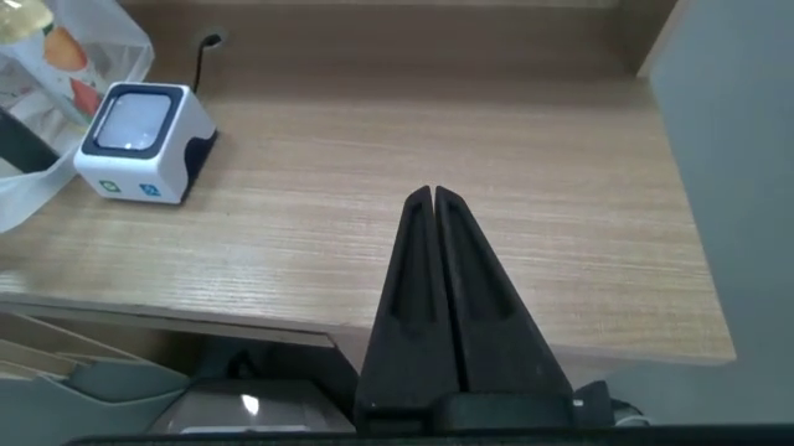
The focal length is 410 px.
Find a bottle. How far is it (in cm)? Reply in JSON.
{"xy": [37, 42], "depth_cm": 40.3}
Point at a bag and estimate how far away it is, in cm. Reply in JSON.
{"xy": [112, 37], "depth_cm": 50.9}
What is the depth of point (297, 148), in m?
0.474
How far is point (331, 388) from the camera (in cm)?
99.8
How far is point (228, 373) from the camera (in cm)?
102.2
